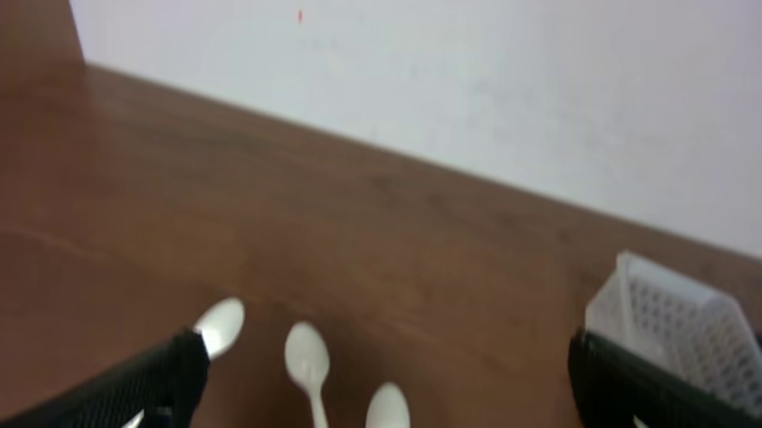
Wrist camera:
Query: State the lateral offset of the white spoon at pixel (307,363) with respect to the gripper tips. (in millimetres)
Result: left by 66 mm
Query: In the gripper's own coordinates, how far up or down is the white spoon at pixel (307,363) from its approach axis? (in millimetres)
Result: down by 193 mm
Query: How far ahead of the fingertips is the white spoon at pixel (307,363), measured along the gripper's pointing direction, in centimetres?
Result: about 17.5 cm
